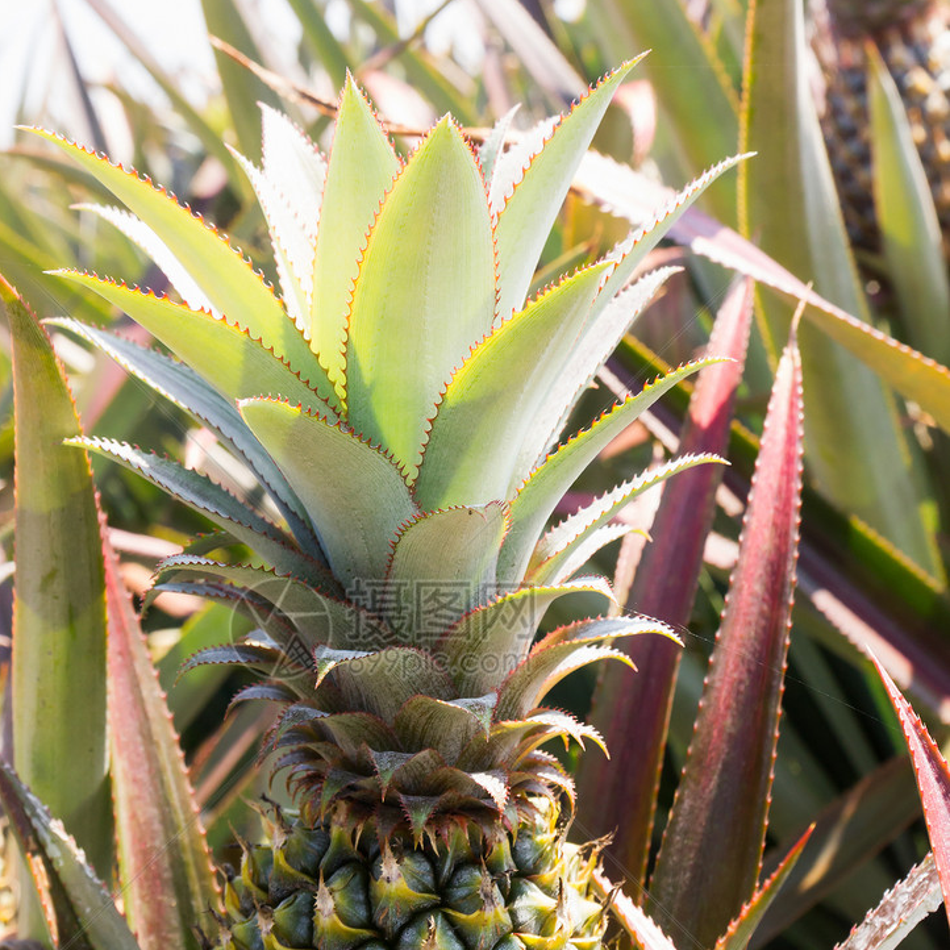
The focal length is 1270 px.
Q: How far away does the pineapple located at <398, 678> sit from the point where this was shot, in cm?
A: 32.1
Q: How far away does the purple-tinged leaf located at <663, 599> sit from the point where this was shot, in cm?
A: 43.1
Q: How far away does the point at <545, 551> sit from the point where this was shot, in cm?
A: 34.7
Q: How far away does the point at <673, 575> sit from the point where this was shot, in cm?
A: 43.3
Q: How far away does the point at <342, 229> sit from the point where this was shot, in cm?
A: 32.5
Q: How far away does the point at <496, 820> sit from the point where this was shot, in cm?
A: 32.5
